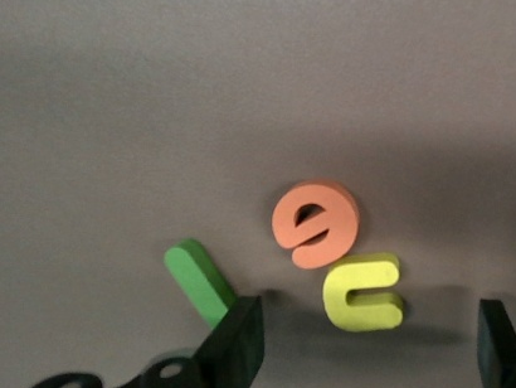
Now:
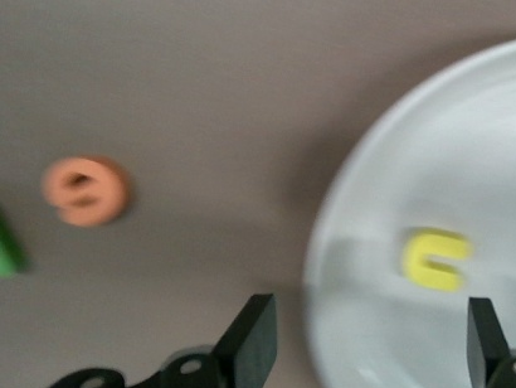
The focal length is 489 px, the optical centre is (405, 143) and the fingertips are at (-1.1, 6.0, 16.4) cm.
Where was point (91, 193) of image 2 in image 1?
[320, 225]
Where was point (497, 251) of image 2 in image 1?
out of view
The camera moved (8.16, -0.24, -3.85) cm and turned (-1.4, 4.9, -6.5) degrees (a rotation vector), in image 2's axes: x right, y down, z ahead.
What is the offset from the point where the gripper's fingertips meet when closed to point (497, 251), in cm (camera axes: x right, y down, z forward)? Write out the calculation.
Same point in image 1: out of view, so can't triangulate
Depth ≈ 20.4 cm
Right of the camera = (x − centre x) × depth / focal length = (497 − 405) × 20.4 / 489 = 3.8 cm
Down from the camera = (y − centre y) × depth / focal length = (251 − 143) × 20.4 / 489 = 4.5 cm
From the fingertips = (right, down, depth) − fingertips = (3.8, 4.5, 20.4) − (-1.1, 6.0, 16.4) = (4.9, -1.5, 4.0) cm
Between the fingers? no
